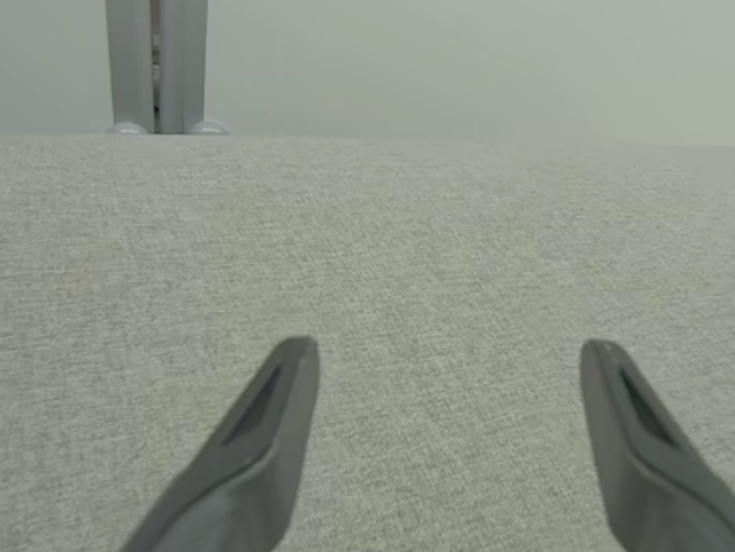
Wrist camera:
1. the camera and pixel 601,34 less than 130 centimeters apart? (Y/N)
Y
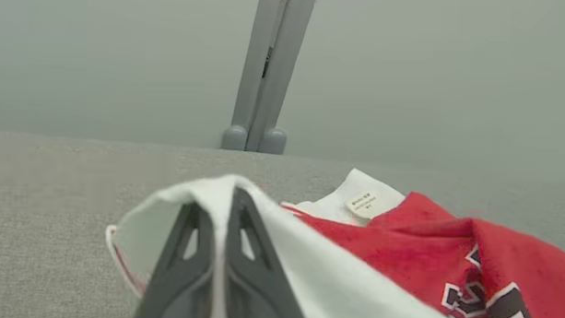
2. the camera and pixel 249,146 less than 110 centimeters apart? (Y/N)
Y
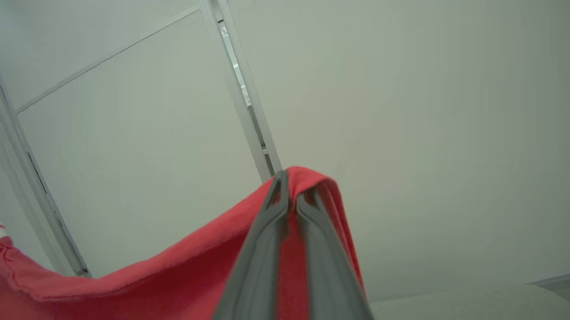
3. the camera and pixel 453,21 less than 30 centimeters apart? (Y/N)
N
